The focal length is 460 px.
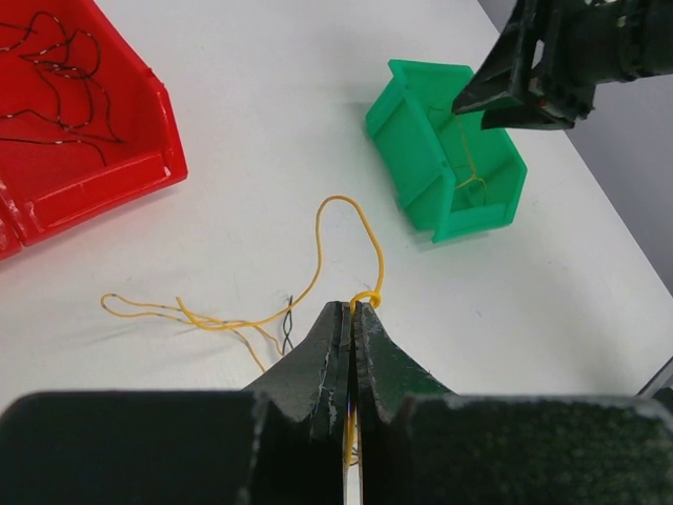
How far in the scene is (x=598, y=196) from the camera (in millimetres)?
675

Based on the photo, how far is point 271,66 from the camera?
48.8 centimetres

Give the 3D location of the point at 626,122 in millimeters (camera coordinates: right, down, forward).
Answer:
(451, -202, 686)

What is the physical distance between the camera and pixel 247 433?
32 mm

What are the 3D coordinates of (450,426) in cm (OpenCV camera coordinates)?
(0.8, 1.2, 3.1)

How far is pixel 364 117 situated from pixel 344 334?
442 mm

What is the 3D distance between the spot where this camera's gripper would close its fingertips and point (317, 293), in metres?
0.24

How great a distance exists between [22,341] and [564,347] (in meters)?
0.50

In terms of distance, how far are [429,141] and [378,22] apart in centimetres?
27.7

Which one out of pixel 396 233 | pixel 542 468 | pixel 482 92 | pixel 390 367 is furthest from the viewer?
pixel 396 233

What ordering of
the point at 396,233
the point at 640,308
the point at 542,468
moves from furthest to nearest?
the point at 640,308 > the point at 396,233 > the point at 542,468

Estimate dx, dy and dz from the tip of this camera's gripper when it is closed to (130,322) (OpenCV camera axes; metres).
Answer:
(-0.147, 0.028, 0.170)

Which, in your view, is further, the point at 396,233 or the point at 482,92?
the point at 396,233

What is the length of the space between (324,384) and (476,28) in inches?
30.98

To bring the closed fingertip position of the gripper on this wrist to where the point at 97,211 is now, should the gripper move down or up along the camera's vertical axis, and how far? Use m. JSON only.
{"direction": "up", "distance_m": 0.047}

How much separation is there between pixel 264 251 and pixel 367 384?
0.32 meters

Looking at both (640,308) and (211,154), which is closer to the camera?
(211,154)

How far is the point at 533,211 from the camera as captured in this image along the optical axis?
0.58 meters

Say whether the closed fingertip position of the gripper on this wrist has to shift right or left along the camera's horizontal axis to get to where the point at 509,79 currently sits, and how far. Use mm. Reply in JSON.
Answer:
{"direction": "right", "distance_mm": 132}

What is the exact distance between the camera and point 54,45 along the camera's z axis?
0.35 meters

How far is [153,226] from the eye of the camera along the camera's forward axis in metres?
0.36

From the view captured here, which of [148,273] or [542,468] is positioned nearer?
[542,468]

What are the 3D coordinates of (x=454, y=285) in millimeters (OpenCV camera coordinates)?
(122, 34, 465)

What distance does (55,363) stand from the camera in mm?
290

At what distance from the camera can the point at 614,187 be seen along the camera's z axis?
28.57 inches

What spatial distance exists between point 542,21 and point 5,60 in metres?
0.41

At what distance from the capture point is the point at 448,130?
21.45 inches
